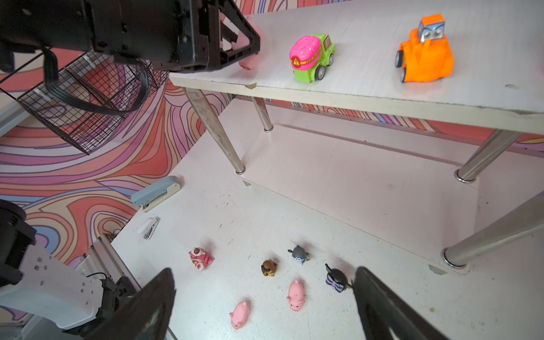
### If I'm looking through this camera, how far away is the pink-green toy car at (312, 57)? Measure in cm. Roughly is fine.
I'd say 18 cm.

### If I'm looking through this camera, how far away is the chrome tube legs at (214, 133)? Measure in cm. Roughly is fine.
I'd say 43 cm.

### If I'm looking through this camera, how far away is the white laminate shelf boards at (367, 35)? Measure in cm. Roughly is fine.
I'd say 23 cm.

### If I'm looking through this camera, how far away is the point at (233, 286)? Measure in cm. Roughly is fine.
I'd say 45 cm.

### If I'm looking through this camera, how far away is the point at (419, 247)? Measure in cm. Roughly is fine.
I'd say 34 cm.

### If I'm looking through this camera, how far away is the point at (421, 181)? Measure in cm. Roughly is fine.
I'd say 40 cm.

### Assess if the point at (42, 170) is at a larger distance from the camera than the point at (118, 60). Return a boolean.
True

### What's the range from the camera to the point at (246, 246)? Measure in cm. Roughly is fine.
Maybe 49 cm.

